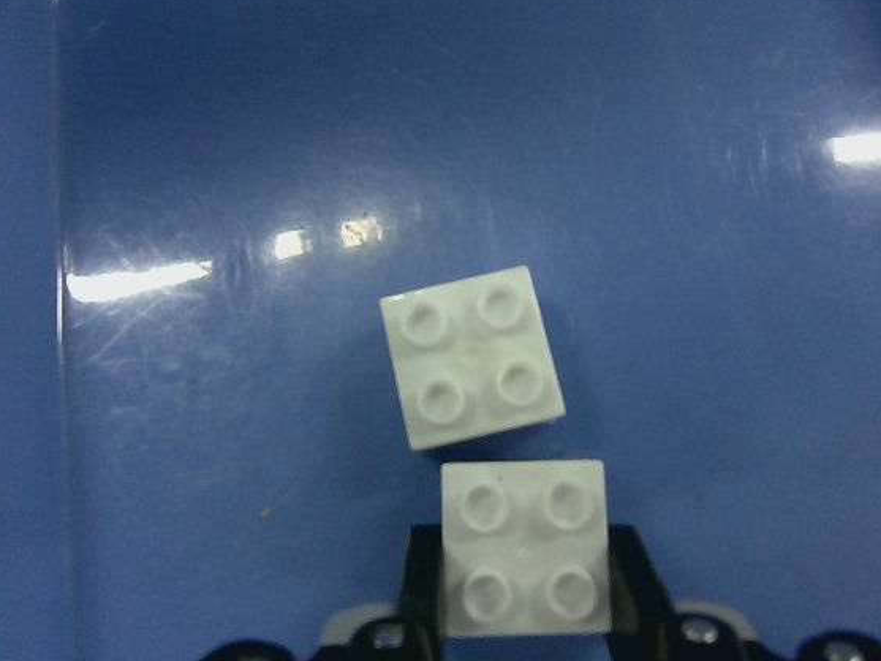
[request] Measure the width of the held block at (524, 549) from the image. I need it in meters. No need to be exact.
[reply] Roughly 0.03 m.
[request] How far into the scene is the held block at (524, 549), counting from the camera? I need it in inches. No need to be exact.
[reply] Close to 6 in.
